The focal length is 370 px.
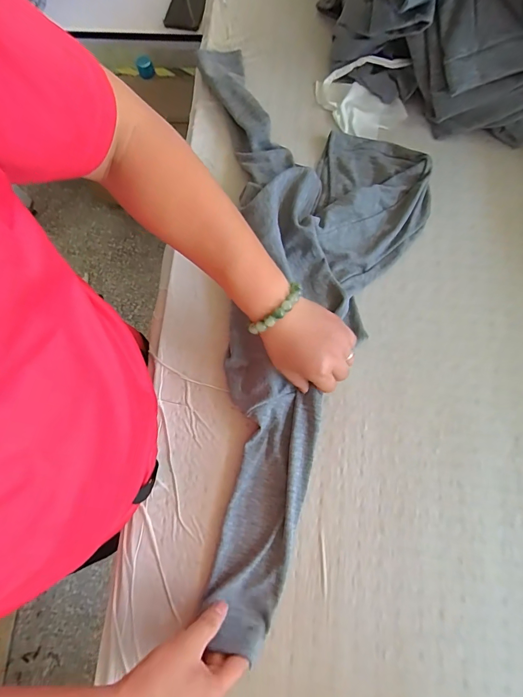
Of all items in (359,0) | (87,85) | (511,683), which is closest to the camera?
(87,85)

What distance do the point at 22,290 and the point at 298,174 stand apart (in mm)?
417

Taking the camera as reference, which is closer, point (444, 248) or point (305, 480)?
point (305, 480)

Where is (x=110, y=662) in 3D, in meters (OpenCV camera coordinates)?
(-0.172, 0.358, 0.419)

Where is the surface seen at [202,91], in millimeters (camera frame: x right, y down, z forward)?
(-97, -420, 601)

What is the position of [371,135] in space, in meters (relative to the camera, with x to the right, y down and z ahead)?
(0.176, -0.341, 0.587)

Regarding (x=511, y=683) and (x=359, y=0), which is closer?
(x=511, y=683)

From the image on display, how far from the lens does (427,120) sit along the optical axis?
603 millimetres

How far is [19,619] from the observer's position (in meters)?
1.13

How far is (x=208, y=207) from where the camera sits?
1.084 feet

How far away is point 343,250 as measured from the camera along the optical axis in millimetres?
510

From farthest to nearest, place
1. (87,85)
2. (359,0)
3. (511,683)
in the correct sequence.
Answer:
(359,0) > (511,683) > (87,85)

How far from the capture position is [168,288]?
1.739ft

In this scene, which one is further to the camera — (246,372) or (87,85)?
(246,372)

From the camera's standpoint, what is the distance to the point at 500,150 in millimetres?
582

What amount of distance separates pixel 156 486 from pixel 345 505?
0.793 feet

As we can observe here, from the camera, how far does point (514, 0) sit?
492mm

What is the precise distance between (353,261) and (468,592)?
0.43 metres

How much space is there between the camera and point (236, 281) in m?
0.38

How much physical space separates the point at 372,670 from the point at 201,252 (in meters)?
0.51

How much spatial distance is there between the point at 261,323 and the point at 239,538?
270mm

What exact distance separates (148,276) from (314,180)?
3.477 ft

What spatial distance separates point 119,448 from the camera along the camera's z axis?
1.059ft
